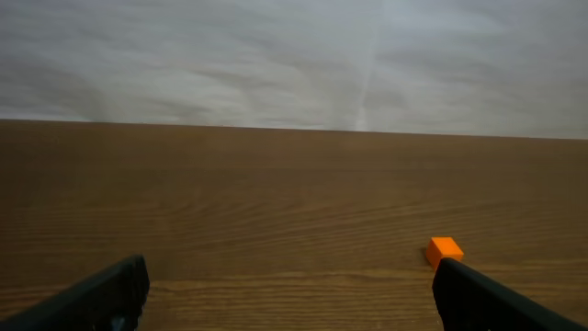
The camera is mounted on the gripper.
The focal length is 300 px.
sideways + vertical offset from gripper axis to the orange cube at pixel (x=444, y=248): Right: 16.8 centimeters, then down: 15.4 centimeters
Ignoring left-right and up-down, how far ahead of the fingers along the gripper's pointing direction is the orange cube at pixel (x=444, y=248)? 18.8 centimeters
